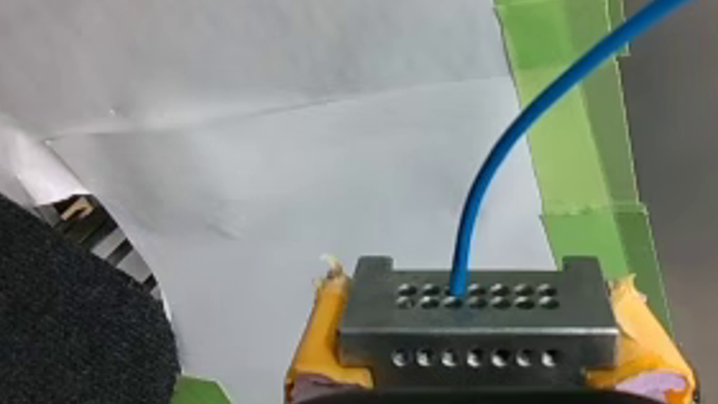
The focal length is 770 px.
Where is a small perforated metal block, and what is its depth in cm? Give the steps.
Position in the image: (517, 336)
Opposite edges: (341, 322), (614, 322)
Size in pixels = 614 - 341 = 273 px
Physical size ≈ 4.2 cm
Depth = focal length · physical size / size in pixels = 770 · 4.2 / 273 = 11.8 cm
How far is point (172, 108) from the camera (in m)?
0.366
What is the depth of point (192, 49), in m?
0.338
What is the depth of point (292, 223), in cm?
38.1
